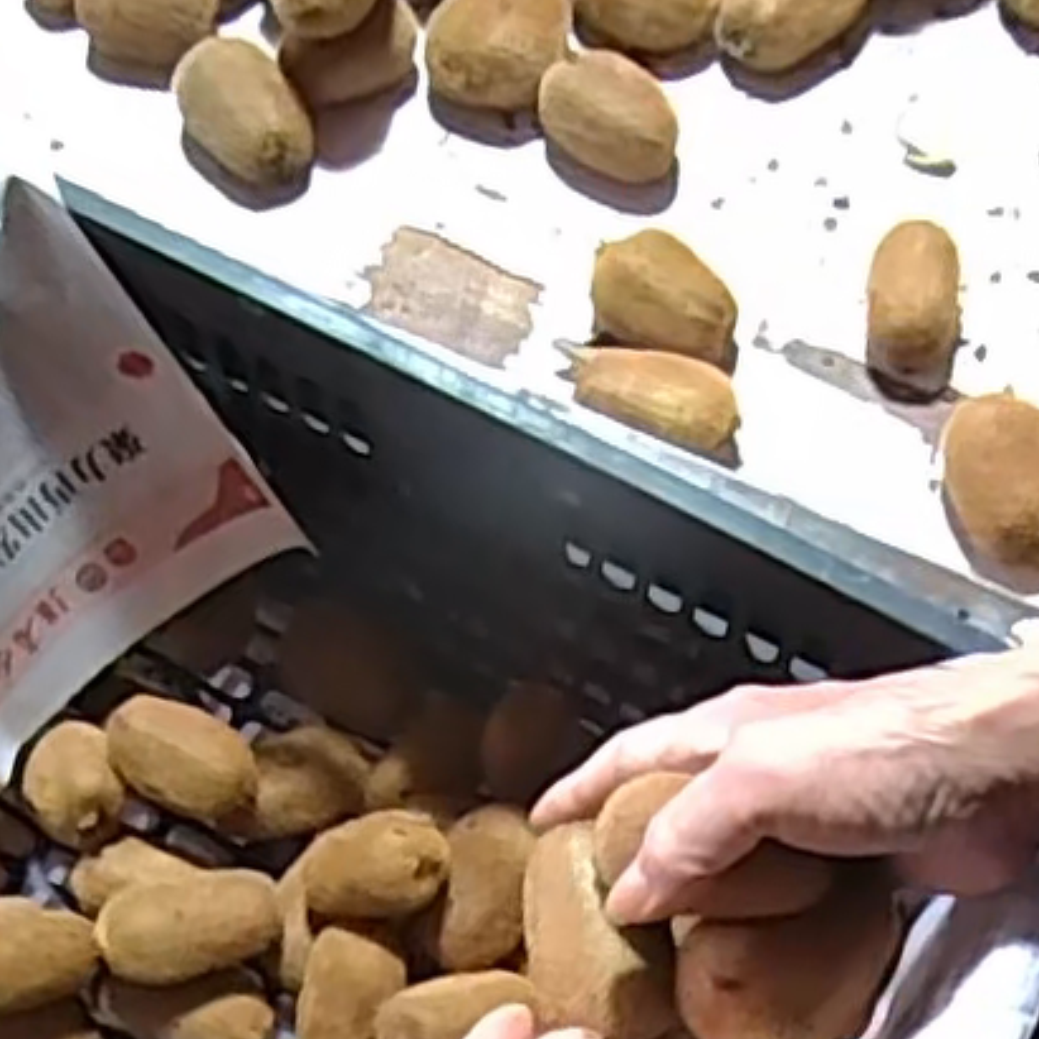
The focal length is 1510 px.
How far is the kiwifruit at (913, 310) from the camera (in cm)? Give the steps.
Edges: (916, 219), (911, 401)
Actual size ≈ 7.4 cm
Size in pixels = √((916 − 911)² + (401 − 219)²) = 182 px
Distance = focal length × actual size ÷ size in pixels = 1510 × 7.4 ÷ 182 = 61.4 cm
